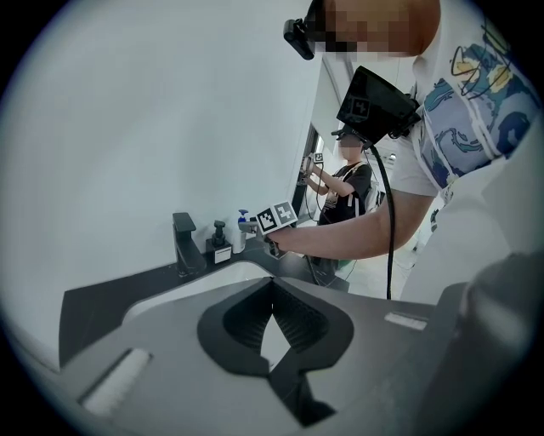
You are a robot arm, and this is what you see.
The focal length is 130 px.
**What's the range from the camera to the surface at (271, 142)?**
~51.2 cm

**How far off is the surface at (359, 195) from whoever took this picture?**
~76.2 cm

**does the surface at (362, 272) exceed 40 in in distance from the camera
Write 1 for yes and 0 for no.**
1

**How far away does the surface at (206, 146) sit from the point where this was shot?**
~32.2 cm

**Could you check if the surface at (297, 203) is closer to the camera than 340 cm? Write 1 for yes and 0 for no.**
1

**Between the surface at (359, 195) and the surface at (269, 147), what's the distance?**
~66.7 cm

